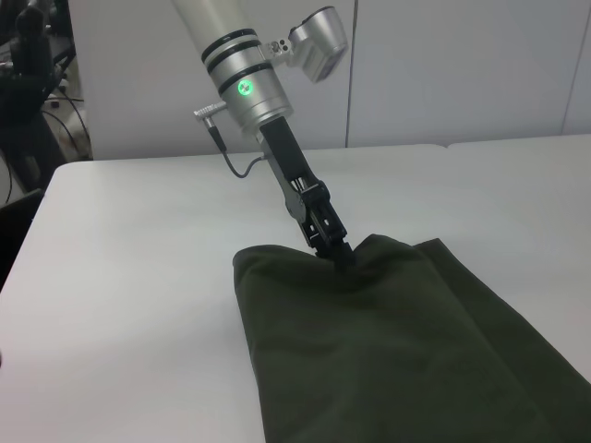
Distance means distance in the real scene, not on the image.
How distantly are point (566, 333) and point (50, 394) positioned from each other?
421mm

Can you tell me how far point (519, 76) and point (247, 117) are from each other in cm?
61.7

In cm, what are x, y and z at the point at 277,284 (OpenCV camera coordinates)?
(-2.2, 5.9, 53.0)

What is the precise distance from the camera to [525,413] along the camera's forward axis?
0.40 meters

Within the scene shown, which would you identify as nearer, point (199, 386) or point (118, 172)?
point (199, 386)

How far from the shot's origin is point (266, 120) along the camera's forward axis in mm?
491

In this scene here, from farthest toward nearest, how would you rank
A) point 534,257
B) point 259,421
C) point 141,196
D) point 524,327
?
point 141,196 → point 534,257 → point 524,327 → point 259,421

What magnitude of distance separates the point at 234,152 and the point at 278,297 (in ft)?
1.42

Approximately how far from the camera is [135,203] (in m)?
0.71

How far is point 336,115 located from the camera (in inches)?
35.80

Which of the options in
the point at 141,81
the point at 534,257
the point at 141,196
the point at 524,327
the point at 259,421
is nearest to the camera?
the point at 259,421

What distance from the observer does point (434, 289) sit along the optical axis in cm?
53.2

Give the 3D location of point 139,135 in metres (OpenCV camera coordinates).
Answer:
(-0.247, -0.135, 0.863)

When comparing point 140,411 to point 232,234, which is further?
point 232,234

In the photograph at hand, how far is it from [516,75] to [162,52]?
1.856ft

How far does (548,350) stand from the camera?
46.6 cm

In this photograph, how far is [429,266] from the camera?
0.56 meters

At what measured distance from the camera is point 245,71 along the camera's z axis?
1.580 feet

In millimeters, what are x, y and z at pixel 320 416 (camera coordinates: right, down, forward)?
(14, 135, 393)

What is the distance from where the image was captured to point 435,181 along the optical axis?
792mm

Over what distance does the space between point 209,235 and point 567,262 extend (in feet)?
1.27

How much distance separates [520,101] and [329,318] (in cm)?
64.6

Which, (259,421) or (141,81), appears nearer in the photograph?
(259,421)
